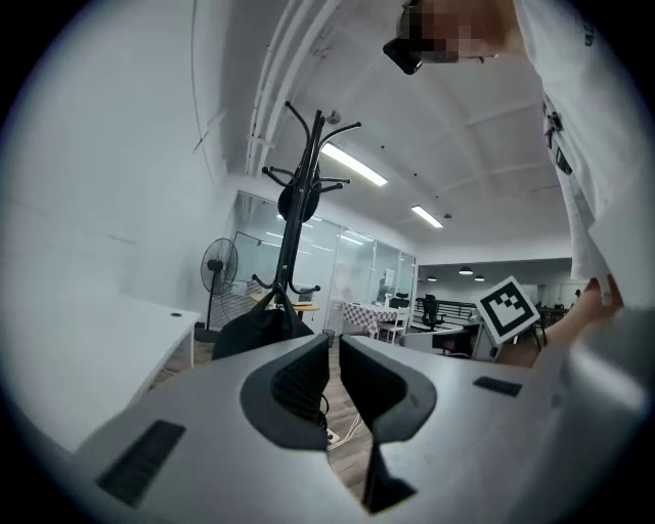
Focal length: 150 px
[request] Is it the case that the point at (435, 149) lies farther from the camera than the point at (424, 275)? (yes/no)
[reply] no
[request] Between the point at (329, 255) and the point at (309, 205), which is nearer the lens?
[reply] the point at (309, 205)
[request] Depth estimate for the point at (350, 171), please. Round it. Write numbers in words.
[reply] three hundred four centimetres
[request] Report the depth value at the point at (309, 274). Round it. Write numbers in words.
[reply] two hundred ninety-three centimetres
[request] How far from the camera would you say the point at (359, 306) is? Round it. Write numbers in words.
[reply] two hundred seventy-four centimetres
